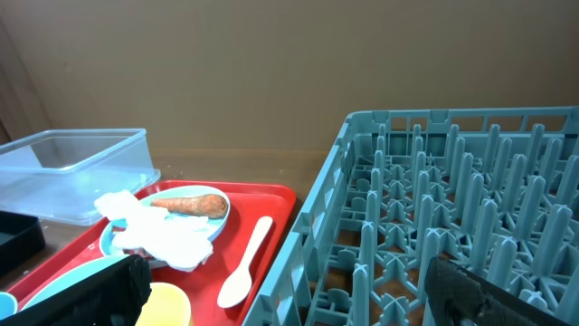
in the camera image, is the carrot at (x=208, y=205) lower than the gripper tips no
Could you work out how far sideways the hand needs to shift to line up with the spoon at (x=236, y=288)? 55 millimetres left
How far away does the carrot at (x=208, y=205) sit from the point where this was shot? roughly 433 millimetres
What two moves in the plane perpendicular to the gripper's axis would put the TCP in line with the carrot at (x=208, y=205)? 117 millimetres left; 166 millimetres down
